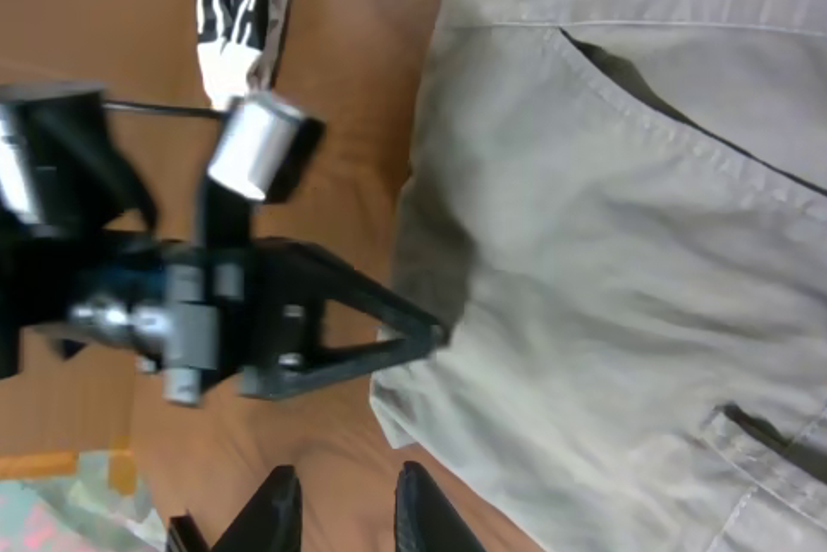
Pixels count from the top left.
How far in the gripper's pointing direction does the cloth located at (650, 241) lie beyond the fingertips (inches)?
About 4.1 inches
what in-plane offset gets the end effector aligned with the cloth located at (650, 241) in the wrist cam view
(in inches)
Right 3.9 inches, then up 0.5 inches
